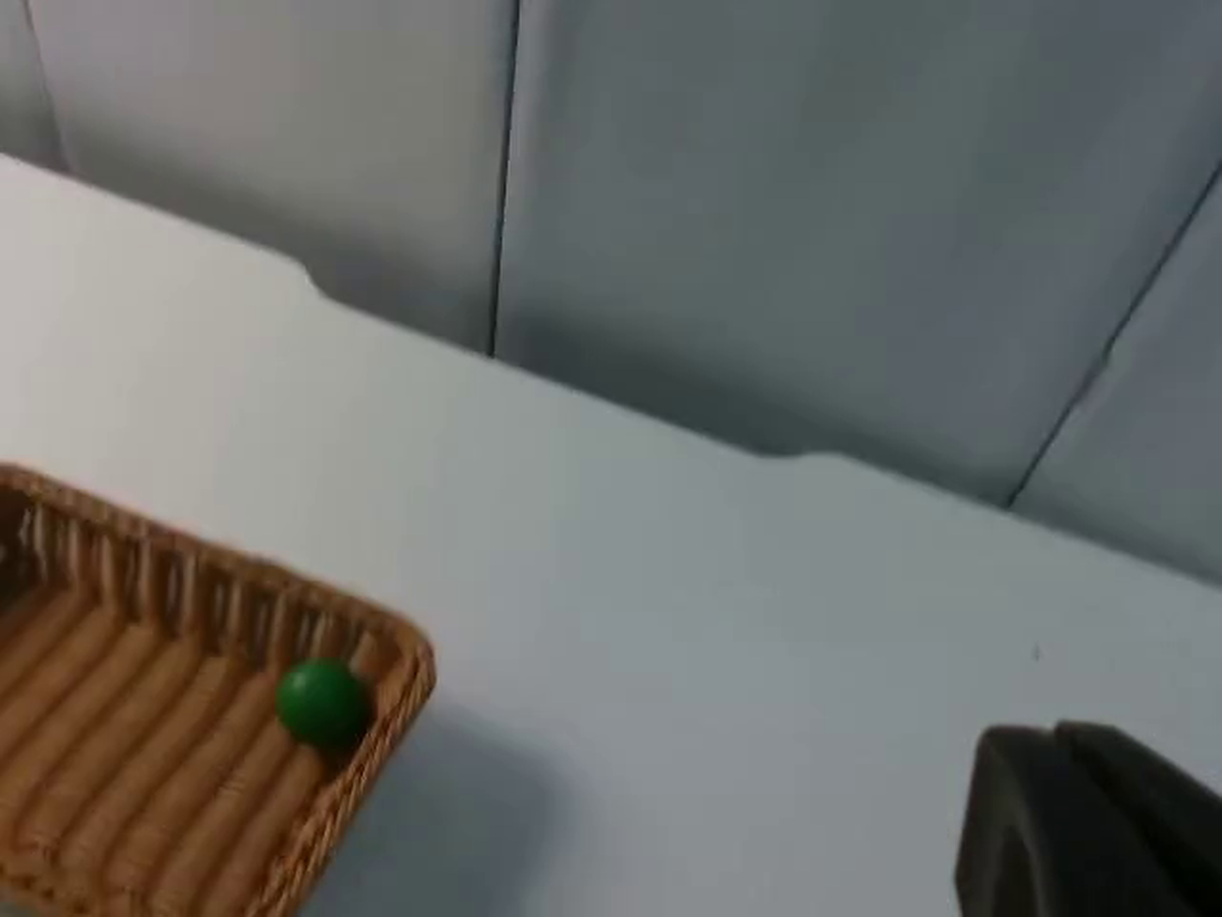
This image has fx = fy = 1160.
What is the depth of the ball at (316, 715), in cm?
55.4
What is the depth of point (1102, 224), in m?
0.67
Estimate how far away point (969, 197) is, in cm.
68.4
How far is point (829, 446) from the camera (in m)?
0.86
